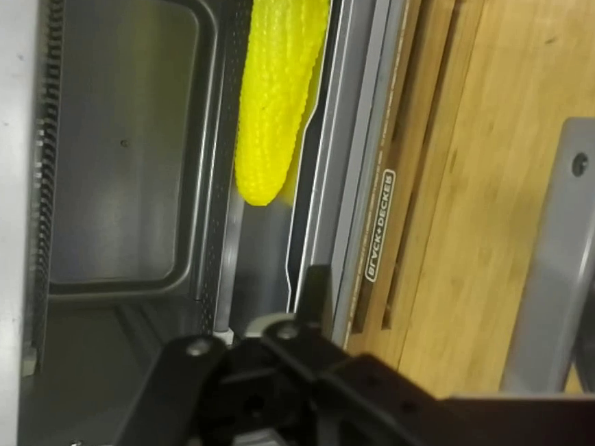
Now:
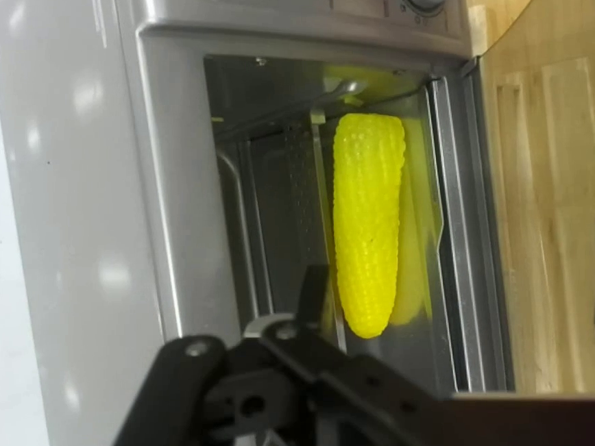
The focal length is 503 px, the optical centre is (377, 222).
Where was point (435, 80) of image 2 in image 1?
out of view
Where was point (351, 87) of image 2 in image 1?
out of view
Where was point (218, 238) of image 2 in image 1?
[15, 19]
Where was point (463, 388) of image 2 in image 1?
[292, 273]
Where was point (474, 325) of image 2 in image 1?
[317, 217]
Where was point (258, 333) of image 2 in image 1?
on the gripper
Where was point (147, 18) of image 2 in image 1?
out of view
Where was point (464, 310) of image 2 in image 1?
[314, 200]
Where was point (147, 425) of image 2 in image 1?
on the gripper
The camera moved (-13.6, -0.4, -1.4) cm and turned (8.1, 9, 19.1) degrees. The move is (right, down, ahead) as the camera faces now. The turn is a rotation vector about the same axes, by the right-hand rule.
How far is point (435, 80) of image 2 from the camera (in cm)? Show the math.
Match in image 1: out of view, so can't triangulate
Depth by eye ≈ 30.3 cm
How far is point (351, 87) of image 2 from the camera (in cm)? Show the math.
Match in image 1: out of view, so can't triangulate
Depth by eye ≈ 29.1 cm
